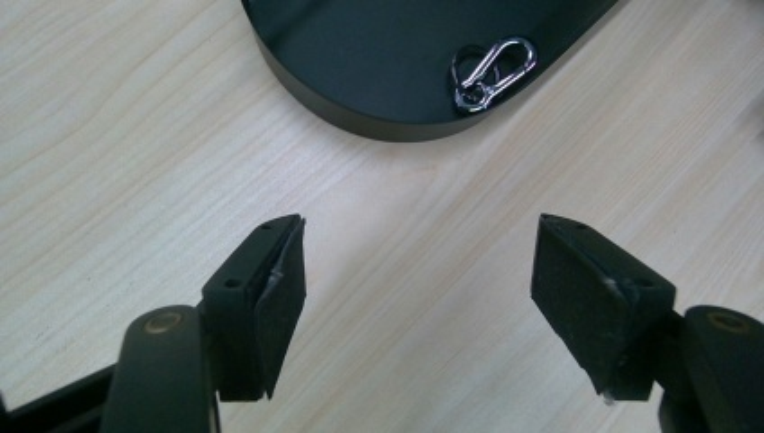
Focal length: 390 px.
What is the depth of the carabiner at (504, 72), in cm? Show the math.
Physical span ≈ 4.2 cm
Edges: (455, 83), (534, 66)
Apparent span = sqrt((534 - 455)^2 + (83 - 66)^2) = 81 px
Distance = focal length * physical span / apparent span = 390 * 4.2 / 81 = 20.2 cm
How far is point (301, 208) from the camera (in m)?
0.18
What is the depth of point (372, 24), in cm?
19.7
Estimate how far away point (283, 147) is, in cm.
18.6
